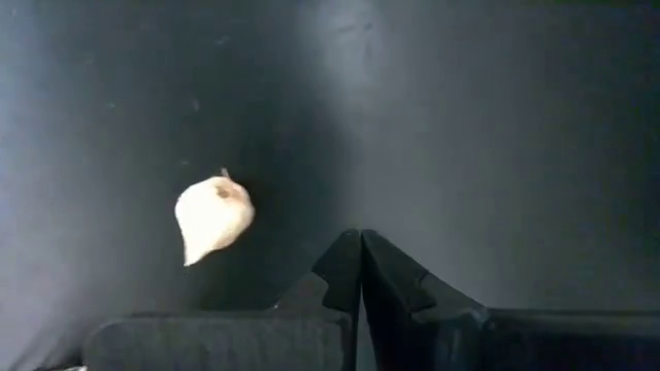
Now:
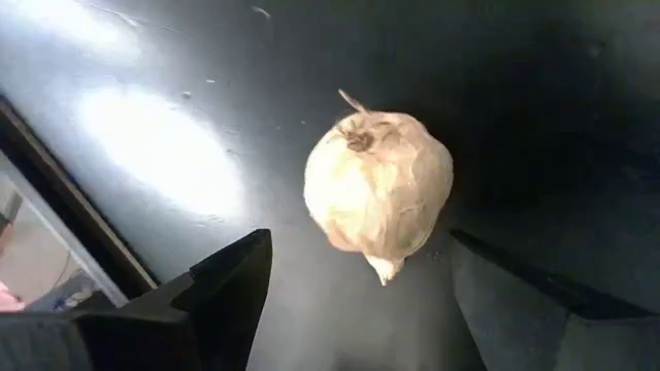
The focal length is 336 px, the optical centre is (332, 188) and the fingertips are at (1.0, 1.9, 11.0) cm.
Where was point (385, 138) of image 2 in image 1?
[234, 196]
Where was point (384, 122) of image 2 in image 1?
[234, 188]
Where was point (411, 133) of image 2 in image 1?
[244, 196]
